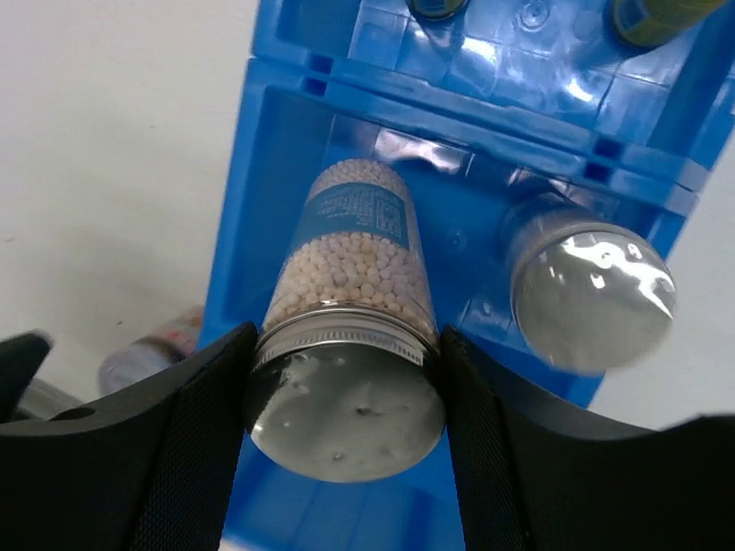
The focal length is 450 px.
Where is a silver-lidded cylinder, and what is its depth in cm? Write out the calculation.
Position in the image: (593, 292)
Edge pixels: (545, 361), (613, 224)
Size in the image = √((613 − 545)² + (361 − 224)²) = 153 px
True size ≈ 5.8 cm
Distance = focal length × true size ÷ size in the image = 450 × 5.8 ÷ 153 = 17.1 cm
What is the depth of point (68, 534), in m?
0.060
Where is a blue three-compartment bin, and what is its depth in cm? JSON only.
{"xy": [588, 137], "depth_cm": 19.2}
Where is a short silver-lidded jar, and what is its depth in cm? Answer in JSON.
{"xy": [346, 408], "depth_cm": 11.6}
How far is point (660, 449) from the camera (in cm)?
4.0
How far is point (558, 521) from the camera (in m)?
0.060
